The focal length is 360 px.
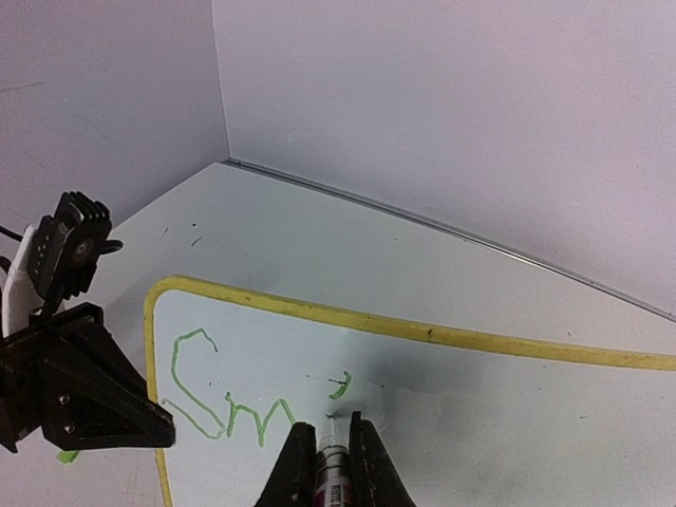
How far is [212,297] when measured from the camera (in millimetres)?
158

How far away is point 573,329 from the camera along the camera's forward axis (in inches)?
14.16

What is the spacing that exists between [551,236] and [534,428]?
401 mm

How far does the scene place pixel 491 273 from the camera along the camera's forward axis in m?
0.43

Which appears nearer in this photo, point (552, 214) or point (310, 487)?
point (310, 487)

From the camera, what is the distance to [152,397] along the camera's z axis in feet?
0.56

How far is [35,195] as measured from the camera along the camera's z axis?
383 millimetres

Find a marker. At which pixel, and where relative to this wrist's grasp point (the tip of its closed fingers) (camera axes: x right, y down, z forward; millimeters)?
[331, 481], offset (-2, -2, -26)

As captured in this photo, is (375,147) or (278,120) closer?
(375,147)

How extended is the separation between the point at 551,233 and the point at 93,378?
527 millimetres

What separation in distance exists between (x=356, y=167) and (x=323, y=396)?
1.521ft

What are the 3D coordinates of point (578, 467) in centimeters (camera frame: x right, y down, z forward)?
(11.1, 9.5, 11.8)

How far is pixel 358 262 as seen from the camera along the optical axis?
0.45 meters

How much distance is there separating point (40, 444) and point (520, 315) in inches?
21.12

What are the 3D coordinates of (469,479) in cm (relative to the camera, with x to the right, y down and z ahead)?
(6.0, 9.7, 13.0)

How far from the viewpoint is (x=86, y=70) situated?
381mm

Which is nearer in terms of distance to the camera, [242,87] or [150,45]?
[150,45]

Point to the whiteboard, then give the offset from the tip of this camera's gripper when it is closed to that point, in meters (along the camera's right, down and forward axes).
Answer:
[475, 421], offset (0.058, 0.018, 0.039)

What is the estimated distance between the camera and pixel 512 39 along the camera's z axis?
1.087ft
